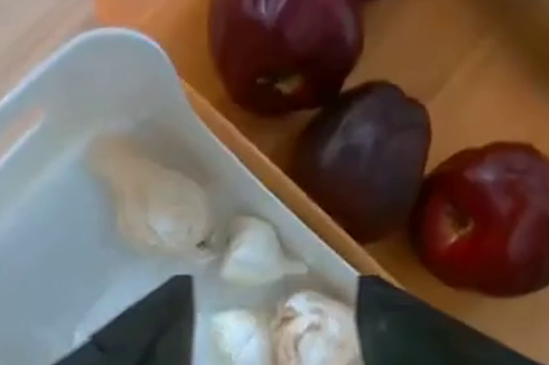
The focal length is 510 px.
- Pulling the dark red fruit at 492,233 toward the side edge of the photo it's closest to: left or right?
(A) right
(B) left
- A
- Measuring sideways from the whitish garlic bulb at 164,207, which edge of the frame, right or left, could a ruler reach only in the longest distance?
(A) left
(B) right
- B
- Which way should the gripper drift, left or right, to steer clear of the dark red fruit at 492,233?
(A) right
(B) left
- B
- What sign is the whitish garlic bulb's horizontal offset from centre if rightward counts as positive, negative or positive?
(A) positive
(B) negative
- B
